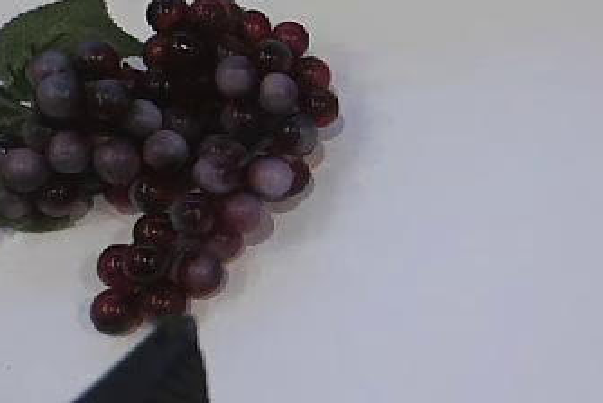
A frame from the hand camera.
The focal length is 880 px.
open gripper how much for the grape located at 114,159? 1.7 cm
